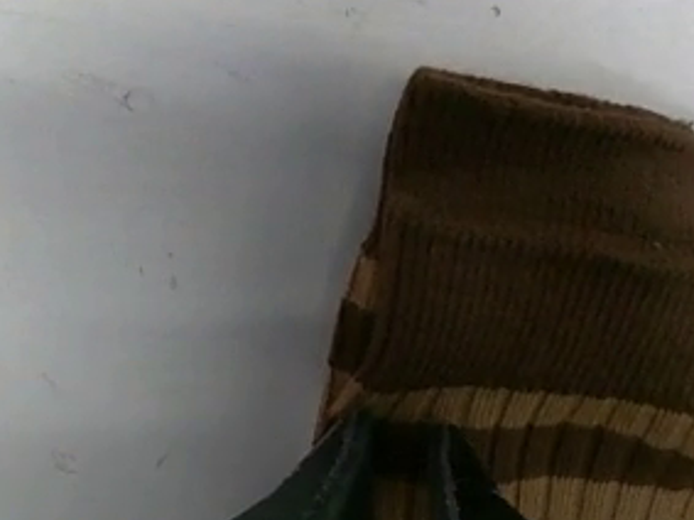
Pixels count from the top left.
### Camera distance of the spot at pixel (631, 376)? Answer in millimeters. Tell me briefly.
The estimated depth of the spot at pixel (631, 376) from the camera is 147 mm.

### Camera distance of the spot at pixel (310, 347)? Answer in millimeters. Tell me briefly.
The estimated depth of the spot at pixel (310, 347) from the camera is 156 mm.

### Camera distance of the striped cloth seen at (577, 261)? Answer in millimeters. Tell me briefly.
The estimated depth of the striped cloth seen at (577, 261) from the camera is 137 mm.

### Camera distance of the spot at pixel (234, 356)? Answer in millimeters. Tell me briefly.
The estimated depth of the spot at pixel (234, 356) from the camera is 152 mm.

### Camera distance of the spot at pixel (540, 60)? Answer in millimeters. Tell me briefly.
The estimated depth of the spot at pixel (540, 60) from the camera is 160 mm.

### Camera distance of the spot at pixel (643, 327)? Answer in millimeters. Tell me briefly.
The estimated depth of the spot at pixel (643, 327) from the camera is 142 mm.

